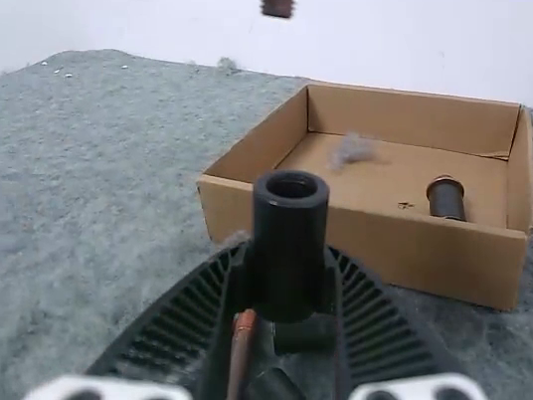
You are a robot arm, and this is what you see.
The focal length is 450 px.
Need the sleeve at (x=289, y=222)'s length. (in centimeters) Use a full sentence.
End to end, the sleeve at (x=289, y=222) spans about 3.8 cm.
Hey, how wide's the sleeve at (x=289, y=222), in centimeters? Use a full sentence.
Width-wise, the sleeve at (x=289, y=222) comes in at 1.9 cm.
